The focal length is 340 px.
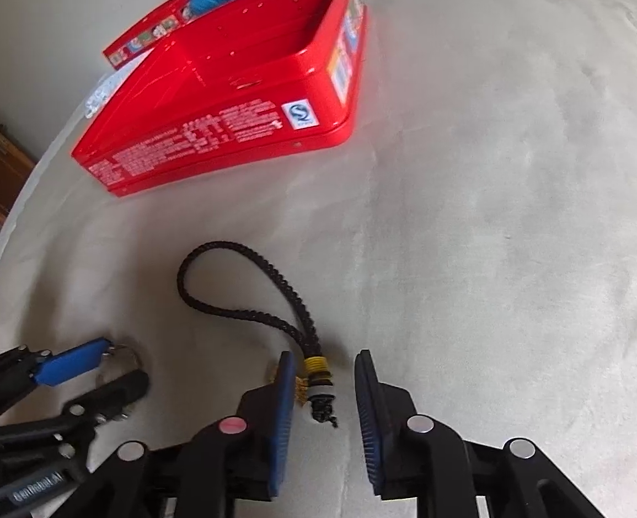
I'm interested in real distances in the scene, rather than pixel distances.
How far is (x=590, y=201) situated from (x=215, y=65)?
1.373 feet

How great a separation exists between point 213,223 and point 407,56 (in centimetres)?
19.5

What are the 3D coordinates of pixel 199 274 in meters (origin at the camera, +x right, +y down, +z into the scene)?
(-0.071, 0.009, 0.193)

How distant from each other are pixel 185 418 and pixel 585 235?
217mm

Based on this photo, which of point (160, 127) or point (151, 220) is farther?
point (151, 220)

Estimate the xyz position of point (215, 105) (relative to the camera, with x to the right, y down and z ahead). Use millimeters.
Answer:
(-62, -93, 183)

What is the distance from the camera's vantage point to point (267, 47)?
0.33m

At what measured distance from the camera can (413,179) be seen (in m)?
0.17

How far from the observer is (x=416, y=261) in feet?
0.48

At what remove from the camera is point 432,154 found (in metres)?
0.17

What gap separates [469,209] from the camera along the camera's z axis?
0.15 metres

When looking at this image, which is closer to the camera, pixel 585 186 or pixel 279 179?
pixel 585 186

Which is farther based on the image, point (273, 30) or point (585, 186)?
point (273, 30)

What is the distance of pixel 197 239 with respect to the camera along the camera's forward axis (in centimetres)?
20.9

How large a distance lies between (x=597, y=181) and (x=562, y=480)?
152 millimetres

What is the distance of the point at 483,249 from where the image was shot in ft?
0.45

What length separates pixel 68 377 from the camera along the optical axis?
0.16m

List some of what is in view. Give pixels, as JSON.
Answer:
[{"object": "black braided cord", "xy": [236, 295]}]
